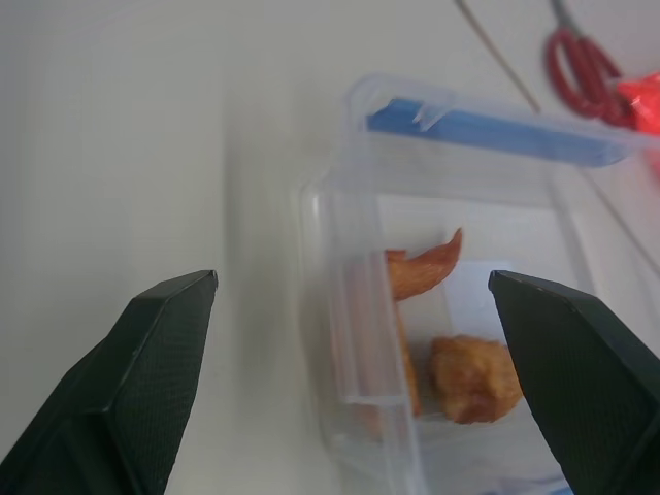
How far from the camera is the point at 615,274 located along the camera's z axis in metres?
0.226

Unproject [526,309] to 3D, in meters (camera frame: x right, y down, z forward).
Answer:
(0.042, 0.013, 0.086)

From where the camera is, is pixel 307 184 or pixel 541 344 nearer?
pixel 541 344

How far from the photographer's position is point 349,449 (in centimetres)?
14.3

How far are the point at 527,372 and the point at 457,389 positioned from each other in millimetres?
75

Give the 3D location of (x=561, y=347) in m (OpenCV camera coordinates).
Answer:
(0.042, 0.018, 0.073)

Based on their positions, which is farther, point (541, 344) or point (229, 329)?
point (229, 329)

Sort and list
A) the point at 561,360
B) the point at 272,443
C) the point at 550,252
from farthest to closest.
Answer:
the point at 550,252, the point at 272,443, the point at 561,360

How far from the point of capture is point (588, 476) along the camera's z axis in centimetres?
6.6

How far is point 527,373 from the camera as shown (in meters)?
0.084

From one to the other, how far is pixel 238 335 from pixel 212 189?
0.057 metres

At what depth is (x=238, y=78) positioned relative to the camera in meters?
0.175

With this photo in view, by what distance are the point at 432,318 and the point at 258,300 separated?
0.243 feet

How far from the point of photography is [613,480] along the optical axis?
62 millimetres

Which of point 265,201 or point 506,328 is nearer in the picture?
point 506,328

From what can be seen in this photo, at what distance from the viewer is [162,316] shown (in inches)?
2.73

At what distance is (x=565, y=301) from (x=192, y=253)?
119 millimetres

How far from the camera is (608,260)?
0.746ft

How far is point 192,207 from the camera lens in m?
0.152

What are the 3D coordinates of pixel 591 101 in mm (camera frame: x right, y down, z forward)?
(168, -95, 259)

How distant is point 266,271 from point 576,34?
279mm

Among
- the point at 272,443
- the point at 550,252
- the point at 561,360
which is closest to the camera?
the point at 561,360

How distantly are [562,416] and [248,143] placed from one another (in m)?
0.142
